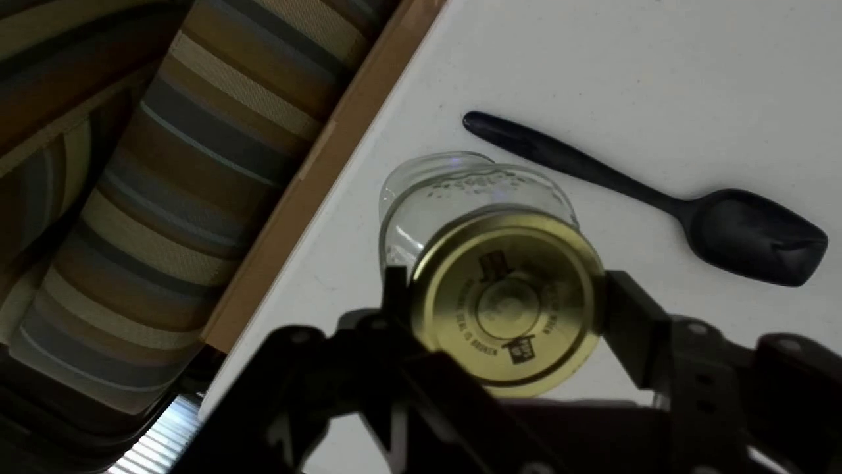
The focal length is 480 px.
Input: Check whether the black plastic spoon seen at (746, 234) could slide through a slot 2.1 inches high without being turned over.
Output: Yep.
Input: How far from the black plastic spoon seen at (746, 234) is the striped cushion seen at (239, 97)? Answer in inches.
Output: 14.1
